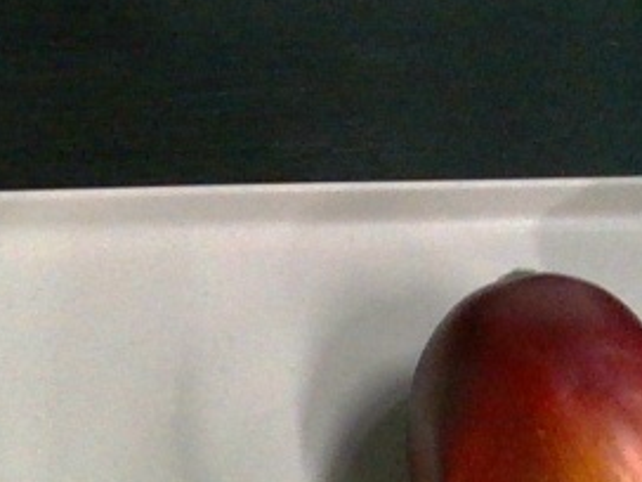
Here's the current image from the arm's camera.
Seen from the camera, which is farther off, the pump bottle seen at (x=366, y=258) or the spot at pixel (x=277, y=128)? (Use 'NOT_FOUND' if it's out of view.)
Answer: NOT_FOUND
Find the tray and give the pixel. (Use 'NOT_FOUND' if it's out of view.)
Answer: (x=83, y=339)
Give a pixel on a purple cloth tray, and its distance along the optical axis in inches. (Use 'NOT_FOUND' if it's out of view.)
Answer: NOT_FOUND
